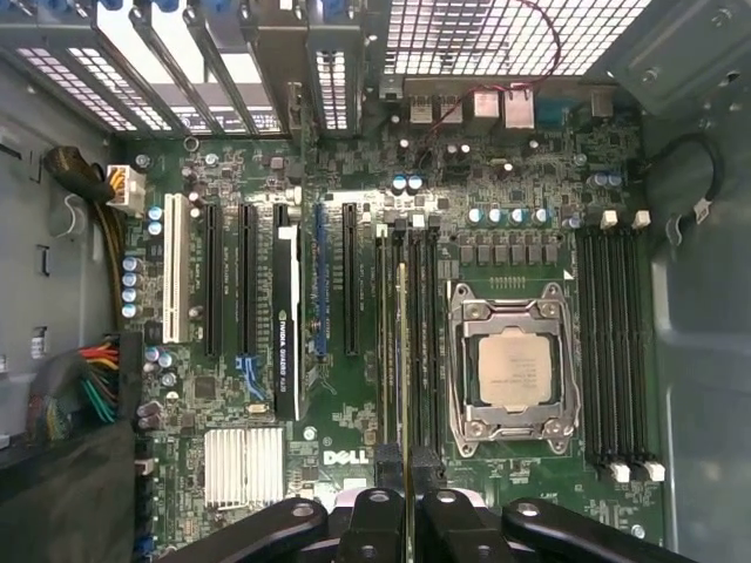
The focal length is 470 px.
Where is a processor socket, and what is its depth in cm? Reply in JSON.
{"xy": [511, 370], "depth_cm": 27.3}
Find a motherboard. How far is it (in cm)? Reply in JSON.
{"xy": [353, 411], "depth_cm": 27.6}
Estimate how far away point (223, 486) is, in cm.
26.1
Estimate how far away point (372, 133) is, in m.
0.288
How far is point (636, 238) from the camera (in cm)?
28.5
